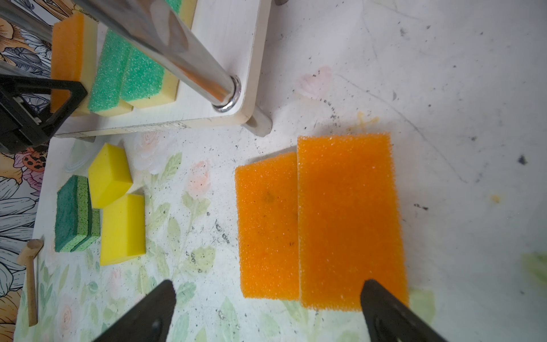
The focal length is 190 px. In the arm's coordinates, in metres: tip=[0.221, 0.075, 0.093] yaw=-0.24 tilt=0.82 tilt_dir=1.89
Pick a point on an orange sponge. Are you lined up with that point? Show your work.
Orange sponge: pixel (265, 179)
Going straight down, the gripper lands at: (299, 269)
Offset right in the picture ≈ -0.038 m
Offset up in the picture ≈ 0.067 m
Picture right, in the arm's axes = (cos(yaw), sin(yaw)) = (cos(-0.24), sin(-0.24)) = (0.971, -0.238)
Picture up, in the arm's axes = (-sin(yaw), cos(yaw)) = (0.238, 0.971)
Move = offset right × picture right + offset up × picture up = -0.038 × (0.971, -0.238) + 0.067 × (0.238, 0.971) = (-0.021, 0.074) m
Goal = tip + move = (0.221, 0.075) + (-0.021, 0.074) = (0.200, 0.149) m
Distance to move = √((-0.021)² + 0.074²) = 0.077 m
Lined up (within 0.02 m)? 0.077 ≥ 0.02, so no
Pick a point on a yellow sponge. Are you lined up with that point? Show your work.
Yellow sponge: pixel (111, 182)
Going straight down, the gripper lands at: (299, 269)
Offset right in the picture ≈ -0.316 m
Offset up in the picture ≈ 0.092 m
Picture right, in the arm's axes = (cos(yaw), sin(yaw)) = (cos(-0.24), sin(-0.24)) = (0.971, -0.238)
Picture up, in the arm's axes = (-sin(yaw), cos(yaw)) = (0.238, 0.971)
Move = offset right × picture right + offset up × picture up = -0.316 × (0.971, -0.238) + 0.092 × (0.238, 0.971) = (-0.285, 0.165) m
Goal = tip + move = (0.221, 0.075) + (-0.285, 0.165) = (-0.064, 0.240) m
Distance to move = √((-0.285)² + 0.165²) = 0.329 m
Lined up (within 0.02 m)? 0.329 ≥ 0.02, so no
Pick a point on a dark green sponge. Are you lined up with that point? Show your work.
Dark green sponge: pixel (73, 221)
Going straight down, the gripper lands at: (299, 269)
Offset right in the picture ≈ -0.405 m
Offset up in the picture ≈ 0.034 m
Picture right, in the arm's axes = (cos(yaw), sin(yaw)) = (cos(-0.24), sin(-0.24)) = (0.971, -0.238)
Picture up, in the arm's axes = (-sin(yaw), cos(yaw)) = (0.238, 0.971)
Move = offset right × picture right + offset up × picture up = -0.405 × (0.971, -0.238) + 0.034 × (0.238, 0.971) = (-0.385, 0.129) m
Goal = tip + move = (0.221, 0.075) + (-0.385, 0.129) = (-0.164, 0.204) m
Distance to move = √((-0.385)² + 0.129²) = 0.406 m
Lined up (within 0.02 m)? 0.406 ≥ 0.02, so no
